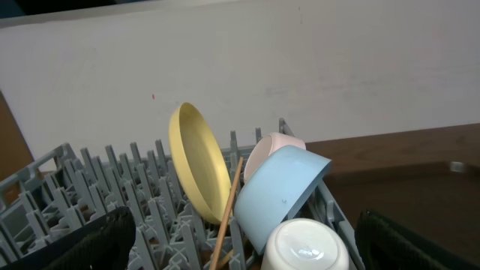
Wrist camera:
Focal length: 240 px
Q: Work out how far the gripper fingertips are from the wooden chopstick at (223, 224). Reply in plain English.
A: The gap between the jaw tips and the wooden chopstick at (223, 224) is about 20.8 cm.
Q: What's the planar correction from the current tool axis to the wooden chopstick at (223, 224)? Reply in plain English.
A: The in-plane displacement from the gripper axis to the wooden chopstick at (223, 224) amounts to 2.1 cm to the left and 15.0 cm down.
